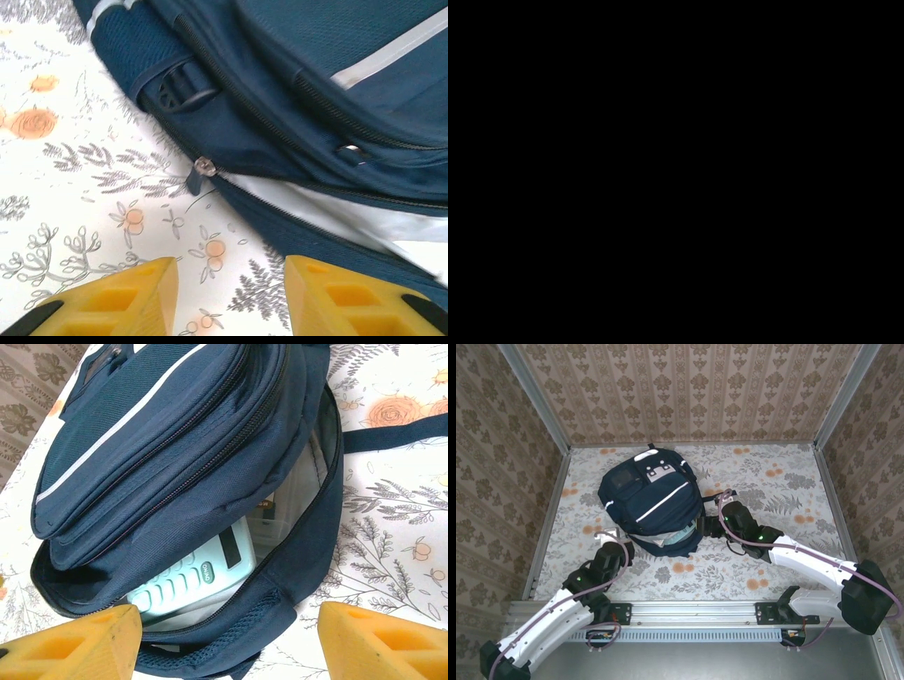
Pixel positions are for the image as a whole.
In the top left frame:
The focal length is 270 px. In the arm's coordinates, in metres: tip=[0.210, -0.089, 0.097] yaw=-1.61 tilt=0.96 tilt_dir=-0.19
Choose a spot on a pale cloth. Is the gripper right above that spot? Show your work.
Pale cloth: at (85, 175)
Spot straight below the gripper: (202, 289)
Offset right in the image ≈ -0.084 m
Offset up in the image ≈ 0.072 m
Image right, in the arm's axes = (cos(yaw), sin(yaw)) = (cos(-1.61), sin(-1.61)) = (-0.039, -0.999)
Image up, in the arm's axes = (-sin(yaw), cos(yaw)) = (0.999, -0.039)
Move = offset right · image right + offset up · image up = -0.084 · (-0.039, -0.999) + 0.072 · (0.999, -0.039) = (0.075, 0.081) m
Goal = tip + move = (0.210, -0.089) + (0.075, 0.081) = (0.285, -0.008) m
Distance to move = √(0.075² + 0.081²) = 0.110 m
Lined up (within 0.02 m)? 0.110 ≥ 0.02, so no
